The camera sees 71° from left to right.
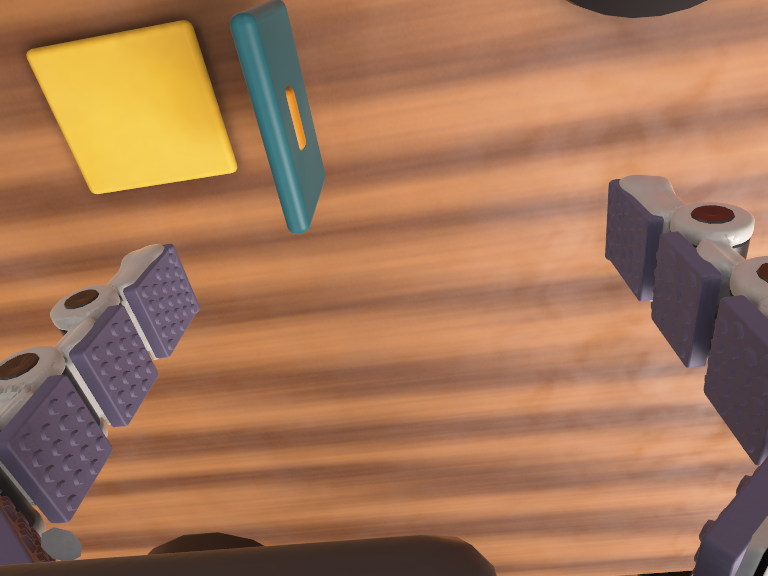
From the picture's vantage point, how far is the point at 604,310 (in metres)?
0.360

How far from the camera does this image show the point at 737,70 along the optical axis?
27.9cm

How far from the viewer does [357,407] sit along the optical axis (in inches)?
16.20

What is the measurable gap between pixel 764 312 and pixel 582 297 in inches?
10.93

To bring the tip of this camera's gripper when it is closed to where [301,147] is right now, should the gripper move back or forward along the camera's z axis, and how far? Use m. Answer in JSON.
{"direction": "forward", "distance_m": 0.077}

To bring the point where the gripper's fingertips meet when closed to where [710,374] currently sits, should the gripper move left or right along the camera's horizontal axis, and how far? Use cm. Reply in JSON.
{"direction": "right", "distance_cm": 5.8}

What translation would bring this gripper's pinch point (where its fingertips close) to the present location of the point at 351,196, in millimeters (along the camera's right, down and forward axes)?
(-20, -43, 172)

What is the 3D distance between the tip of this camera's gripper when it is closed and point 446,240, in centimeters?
19.0

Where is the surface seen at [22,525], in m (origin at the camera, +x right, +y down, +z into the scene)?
(-0.055, 0.036, 0.082)

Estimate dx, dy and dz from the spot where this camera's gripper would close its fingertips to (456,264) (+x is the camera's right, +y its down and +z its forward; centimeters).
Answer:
(4.5, -0.4, 19.4)

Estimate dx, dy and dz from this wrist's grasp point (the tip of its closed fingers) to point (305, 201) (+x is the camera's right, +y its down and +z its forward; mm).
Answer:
(-34, -25, 75)

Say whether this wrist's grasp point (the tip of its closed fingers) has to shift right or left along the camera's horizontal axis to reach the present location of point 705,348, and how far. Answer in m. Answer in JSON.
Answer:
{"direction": "right", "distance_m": 0.061}

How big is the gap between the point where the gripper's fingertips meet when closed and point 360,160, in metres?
0.172

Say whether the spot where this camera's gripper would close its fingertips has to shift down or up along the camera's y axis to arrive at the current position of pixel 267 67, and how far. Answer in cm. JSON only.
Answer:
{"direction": "up", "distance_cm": 6.8}

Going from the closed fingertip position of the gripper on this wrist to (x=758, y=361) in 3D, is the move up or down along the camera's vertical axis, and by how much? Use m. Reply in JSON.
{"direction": "down", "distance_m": 0.022}

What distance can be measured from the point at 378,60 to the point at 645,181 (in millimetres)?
190

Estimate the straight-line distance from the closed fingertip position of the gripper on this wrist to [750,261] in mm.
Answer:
84

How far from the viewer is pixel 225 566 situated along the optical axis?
0.025 metres

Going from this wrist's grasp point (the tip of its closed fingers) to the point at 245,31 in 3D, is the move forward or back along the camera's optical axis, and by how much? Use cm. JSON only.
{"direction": "forward", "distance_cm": 3.6}

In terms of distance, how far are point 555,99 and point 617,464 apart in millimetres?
302
